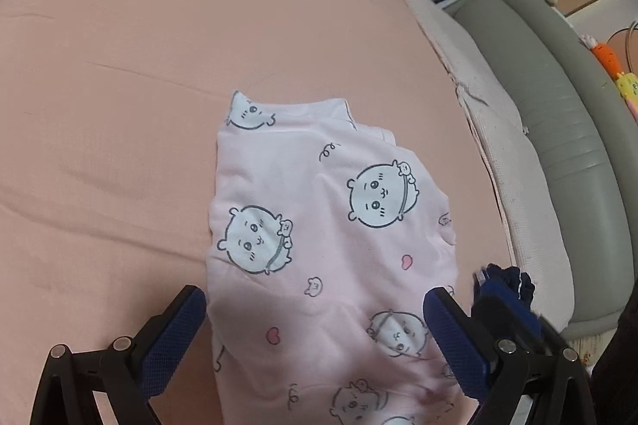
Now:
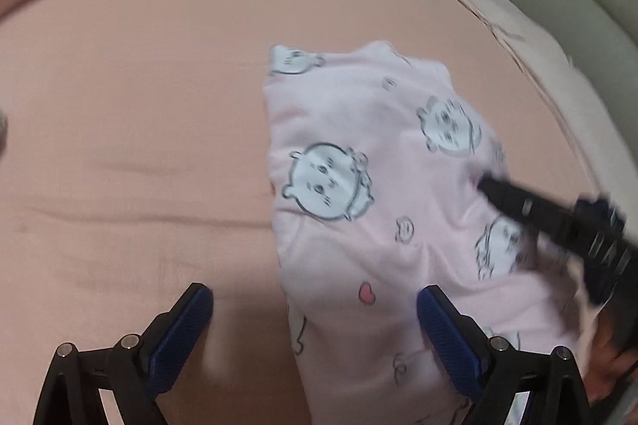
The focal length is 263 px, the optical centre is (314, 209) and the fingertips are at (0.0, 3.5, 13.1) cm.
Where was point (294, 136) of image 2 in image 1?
[235, 193]
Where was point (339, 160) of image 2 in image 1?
[268, 223]
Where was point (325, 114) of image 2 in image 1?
[264, 178]
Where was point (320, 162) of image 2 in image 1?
[252, 220]
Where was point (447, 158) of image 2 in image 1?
[365, 228]
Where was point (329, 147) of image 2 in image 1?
[262, 210]
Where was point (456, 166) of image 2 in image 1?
[373, 235]
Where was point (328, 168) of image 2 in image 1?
[258, 227]
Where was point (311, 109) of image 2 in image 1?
[253, 171]
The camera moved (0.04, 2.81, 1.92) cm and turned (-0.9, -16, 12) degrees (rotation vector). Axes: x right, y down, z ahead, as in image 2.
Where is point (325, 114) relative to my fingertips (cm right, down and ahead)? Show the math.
In image 1: (264, 178)
Lens distortion: too large to triangulate
Depth ~ 14.6 cm
Right of the camera ~ 0.6 cm
Down from the camera ~ -5.6 cm
From the fingertips = (right, down, depth) - fingertips = (0.6, -5.6, 14.6) - (0.0, 3.5, 13.1) = (0.6, -9.1, 1.5) cm
Would closing now pinch that exact spot? no
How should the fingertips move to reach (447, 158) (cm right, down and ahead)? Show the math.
In image 1: (365, 228)
Lens distortion: too large to triangulate
Depth ~ 16.2 cm
Right of the camera ~ 9.1 cm
Down from the camera ~ -3.5 cm
From the fingertips = (right, down, depth) - fingertips = (9.1, -3.5, 16.2) - (0.0, 3.5, 13.1) = (9.1, -7.0, 3.1) cm
Would closing now pinch that exact spot? no
